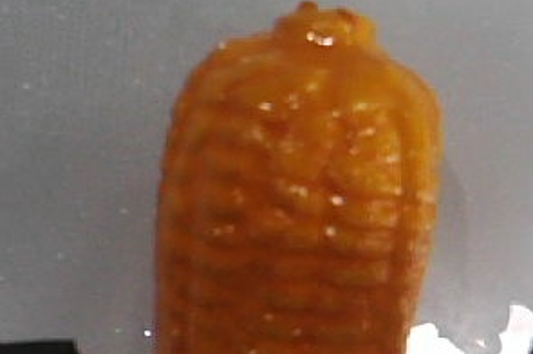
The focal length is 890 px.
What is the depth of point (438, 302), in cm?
17.1
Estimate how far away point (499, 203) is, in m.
0.169
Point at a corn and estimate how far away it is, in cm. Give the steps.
Position in the image: (302, 152)
Edges: (158, 306), (405, 328)
Size in the image = √((405 − 158)² + (328 − 306)²) = 248 px
Actual size ≈ 3.6 cm
Depth = focal length × actual size / size in the image = 890 × 3.6 / 248 = 12.9 cm
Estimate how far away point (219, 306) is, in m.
0.125
